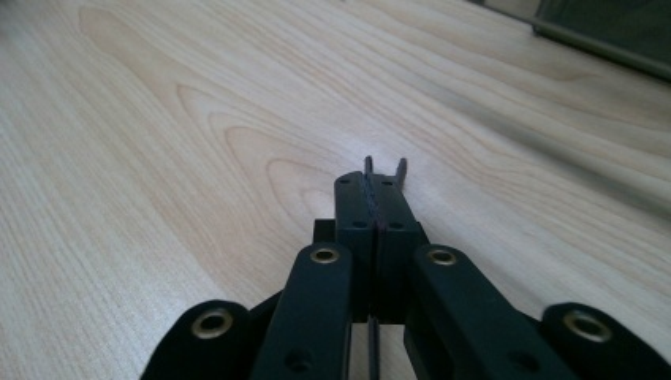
From where the camera stands, is the surface at 660,233 or the surface at 404,212 closer?
the surface at 404,212
Would you say the surface at 298,62 sits under 40 centimetres away from the camera? (Y/N)
Y
Check whether the surface at 30,125 lies at a greater depth than the surface at 181,195. (Y/N)
Y
Which of the surface at 424,76 and the surface at 606,296 is at the front, depth-wise?
the surface at 606,296
